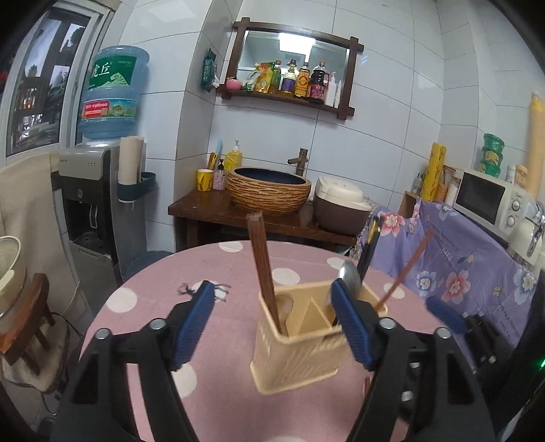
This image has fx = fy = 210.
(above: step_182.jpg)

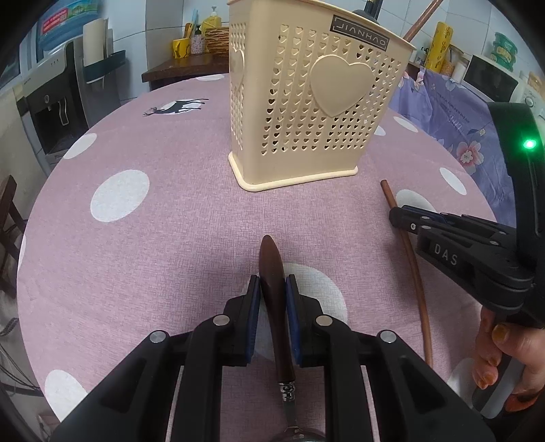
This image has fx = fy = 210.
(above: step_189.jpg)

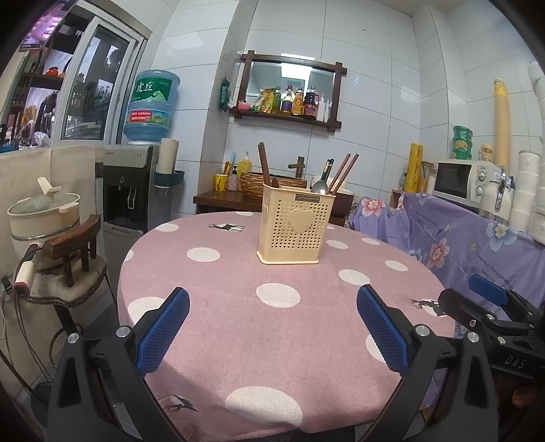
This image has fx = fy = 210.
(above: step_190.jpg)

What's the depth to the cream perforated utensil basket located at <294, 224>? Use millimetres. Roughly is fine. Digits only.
407

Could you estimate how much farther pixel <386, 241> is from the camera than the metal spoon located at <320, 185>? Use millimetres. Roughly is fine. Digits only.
485

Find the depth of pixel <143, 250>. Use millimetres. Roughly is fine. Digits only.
382

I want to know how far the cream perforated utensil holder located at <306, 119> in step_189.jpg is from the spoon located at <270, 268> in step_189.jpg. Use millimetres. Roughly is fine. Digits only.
107

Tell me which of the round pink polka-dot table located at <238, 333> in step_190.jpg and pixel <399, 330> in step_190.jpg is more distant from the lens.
round pink polka-dot table located at <238, 333> in step_190.jpg

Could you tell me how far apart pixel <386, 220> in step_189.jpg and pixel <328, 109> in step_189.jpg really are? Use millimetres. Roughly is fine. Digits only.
115

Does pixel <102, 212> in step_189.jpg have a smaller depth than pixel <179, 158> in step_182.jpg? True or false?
True.

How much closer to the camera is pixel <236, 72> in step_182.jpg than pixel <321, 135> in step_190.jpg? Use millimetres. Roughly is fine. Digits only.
405

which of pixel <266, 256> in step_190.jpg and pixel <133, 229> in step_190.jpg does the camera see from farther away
pixel <133, 229> in step_190.jpg

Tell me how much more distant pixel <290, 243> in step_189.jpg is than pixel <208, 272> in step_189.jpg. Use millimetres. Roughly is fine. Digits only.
21

